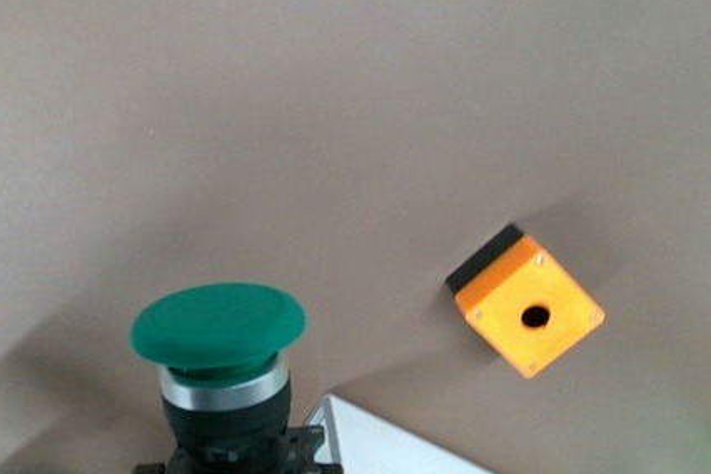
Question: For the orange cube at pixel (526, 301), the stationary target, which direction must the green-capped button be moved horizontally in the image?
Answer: right

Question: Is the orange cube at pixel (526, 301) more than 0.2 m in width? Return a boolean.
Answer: False

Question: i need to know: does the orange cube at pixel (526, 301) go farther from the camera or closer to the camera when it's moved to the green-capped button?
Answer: closer

